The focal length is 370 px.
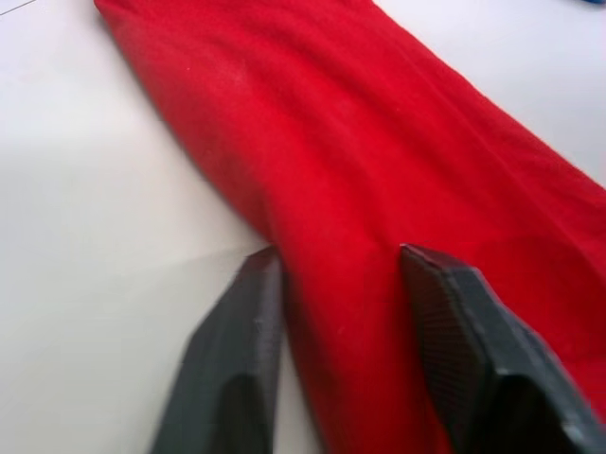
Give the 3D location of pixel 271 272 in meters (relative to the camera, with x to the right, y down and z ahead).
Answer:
(-0.006, 0.009, 0.073)

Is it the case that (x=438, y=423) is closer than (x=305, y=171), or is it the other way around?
(x=438, y=423)

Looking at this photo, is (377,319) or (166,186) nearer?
(377,319)

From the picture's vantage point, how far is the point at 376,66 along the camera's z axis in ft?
0.460

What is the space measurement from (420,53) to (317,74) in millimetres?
48

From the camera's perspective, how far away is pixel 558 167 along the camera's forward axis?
122 mm

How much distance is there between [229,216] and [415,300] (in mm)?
61

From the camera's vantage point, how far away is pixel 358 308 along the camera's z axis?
0.084 metres

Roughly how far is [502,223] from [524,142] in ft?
0.116

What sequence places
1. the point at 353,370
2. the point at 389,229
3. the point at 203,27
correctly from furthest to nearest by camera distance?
the point at 203,27
the point at 389,229
the point at 353,370

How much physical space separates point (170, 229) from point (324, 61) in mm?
81

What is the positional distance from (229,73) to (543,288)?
0.381 feet

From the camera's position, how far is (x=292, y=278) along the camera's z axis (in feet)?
0.285

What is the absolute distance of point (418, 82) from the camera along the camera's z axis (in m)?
0.141

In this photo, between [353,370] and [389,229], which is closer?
[353,370]

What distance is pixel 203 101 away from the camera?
0.114m

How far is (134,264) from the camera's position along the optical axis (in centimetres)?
10.2

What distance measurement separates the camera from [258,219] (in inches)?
3.96

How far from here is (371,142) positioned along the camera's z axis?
119 mm

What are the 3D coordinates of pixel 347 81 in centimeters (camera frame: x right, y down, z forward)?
(1.7, -5.1, 13.2)

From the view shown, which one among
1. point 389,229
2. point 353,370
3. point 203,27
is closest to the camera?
point 353,370

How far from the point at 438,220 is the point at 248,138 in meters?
0.060

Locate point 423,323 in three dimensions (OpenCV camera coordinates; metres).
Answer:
(0.026, 0.020, 0.077)
